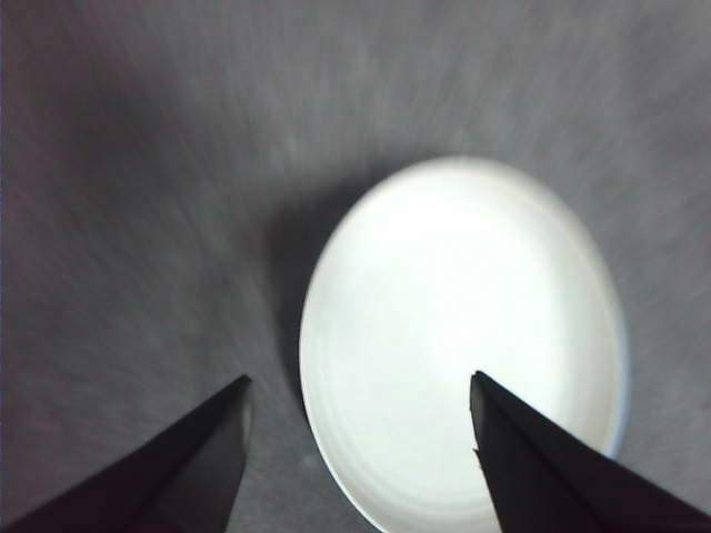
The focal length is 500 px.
Tell me the distance between the camera and pixel (553, 217). [inches] Answer: approx. 12.3 inches
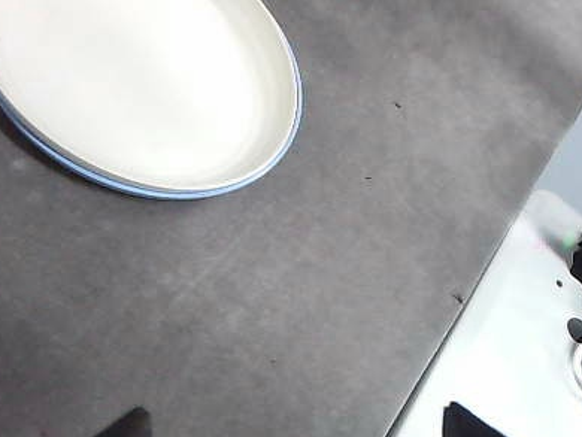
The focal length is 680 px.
Tell me the distance between the camera and pixel (127, 49). [inches] Answer: approx. 17.4 inches
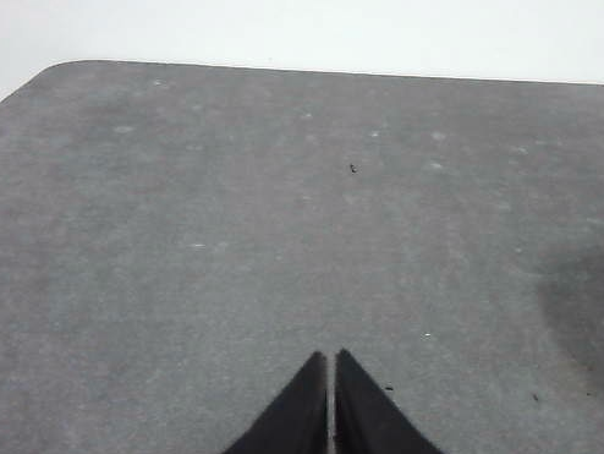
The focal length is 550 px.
Tell me the distance between the camera and pixel (582, 424). [inches] Answer: approx. 10.1 inches
